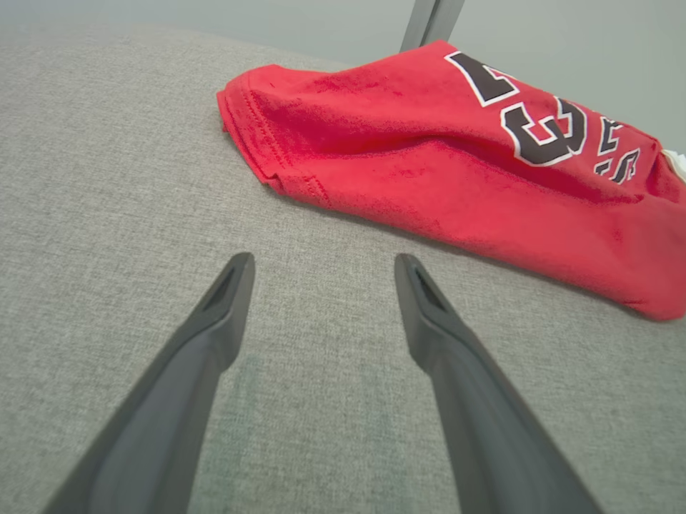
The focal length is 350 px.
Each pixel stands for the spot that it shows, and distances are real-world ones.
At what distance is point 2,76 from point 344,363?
0.298 meters

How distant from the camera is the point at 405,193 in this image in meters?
0.188

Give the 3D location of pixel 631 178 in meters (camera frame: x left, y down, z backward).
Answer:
(-0.216, -0.059, -0.266)

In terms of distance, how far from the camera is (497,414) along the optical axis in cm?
6.4

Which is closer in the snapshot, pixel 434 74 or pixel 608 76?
pixel 434 74

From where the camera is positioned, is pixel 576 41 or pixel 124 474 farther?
pixel 576 41

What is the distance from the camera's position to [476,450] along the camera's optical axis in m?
0.062

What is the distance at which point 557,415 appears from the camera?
0.154 meters

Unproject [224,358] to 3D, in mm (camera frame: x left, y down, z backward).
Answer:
(28, 24, -81)

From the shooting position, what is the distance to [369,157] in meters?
0.199

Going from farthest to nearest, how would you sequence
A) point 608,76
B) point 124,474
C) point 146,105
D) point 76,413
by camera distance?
point 608,76, point 146,105, point 76,413, point 124,474

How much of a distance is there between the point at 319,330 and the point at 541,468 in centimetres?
10.3

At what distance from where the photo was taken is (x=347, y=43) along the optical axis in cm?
59.5

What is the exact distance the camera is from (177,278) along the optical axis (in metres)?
0.147

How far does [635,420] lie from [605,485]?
1.47 inches

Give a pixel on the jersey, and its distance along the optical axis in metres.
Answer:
(428,163), 0.195 metres

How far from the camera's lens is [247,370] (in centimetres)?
13.3

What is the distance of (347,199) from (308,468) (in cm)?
12.2
